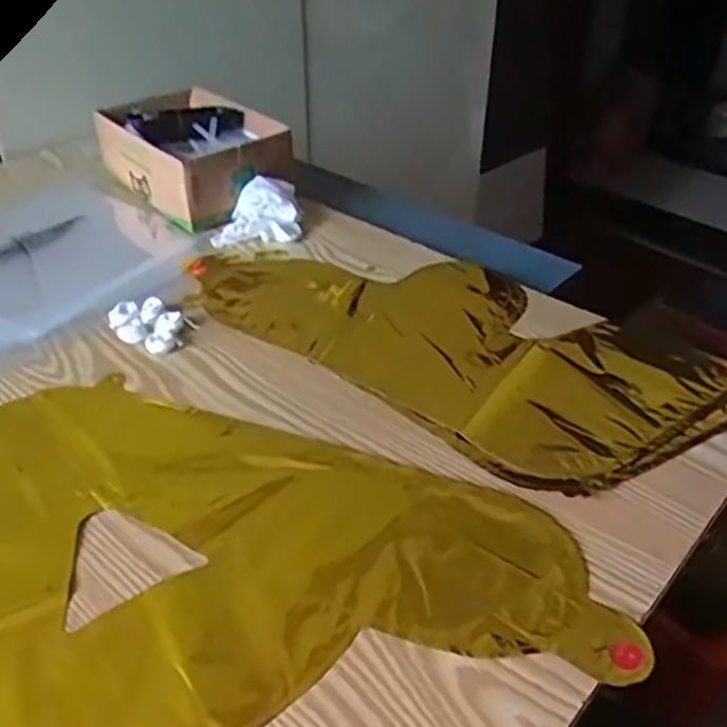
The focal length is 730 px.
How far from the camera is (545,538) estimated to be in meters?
0.404

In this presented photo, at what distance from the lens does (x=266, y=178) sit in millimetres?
716

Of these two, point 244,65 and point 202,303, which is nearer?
point 202,303

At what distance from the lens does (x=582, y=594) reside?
1.227ft

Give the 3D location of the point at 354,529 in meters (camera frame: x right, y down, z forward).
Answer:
(-0.005, 0.092, 0.409)

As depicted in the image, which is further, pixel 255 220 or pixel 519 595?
pixel 255 220

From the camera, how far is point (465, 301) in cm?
58.2

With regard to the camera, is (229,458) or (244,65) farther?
(244,65)

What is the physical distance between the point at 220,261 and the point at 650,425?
39.0 centimetres

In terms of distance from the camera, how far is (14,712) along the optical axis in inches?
12.88

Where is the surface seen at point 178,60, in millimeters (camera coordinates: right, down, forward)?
(-294, -482, 1169)

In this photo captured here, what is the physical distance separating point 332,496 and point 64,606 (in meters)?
0.152

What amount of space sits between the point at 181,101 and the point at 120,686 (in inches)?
26.55

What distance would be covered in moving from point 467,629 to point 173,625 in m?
0.144

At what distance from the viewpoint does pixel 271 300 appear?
0.599m

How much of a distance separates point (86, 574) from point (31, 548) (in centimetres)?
3.9

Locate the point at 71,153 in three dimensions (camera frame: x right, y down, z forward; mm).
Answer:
(-348, -251, 876)

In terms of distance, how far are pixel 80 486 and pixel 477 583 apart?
0.780 feet

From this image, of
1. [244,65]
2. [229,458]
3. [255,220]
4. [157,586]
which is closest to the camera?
[157,586]

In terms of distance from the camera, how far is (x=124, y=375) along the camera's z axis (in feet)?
1.720

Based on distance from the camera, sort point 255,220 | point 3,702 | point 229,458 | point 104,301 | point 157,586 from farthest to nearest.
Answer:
point 255,220 → point 104,301 → point 229,458 → point 157,586 → point 3,702

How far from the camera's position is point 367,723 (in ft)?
1.058

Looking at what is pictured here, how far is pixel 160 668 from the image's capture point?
0.342 metres
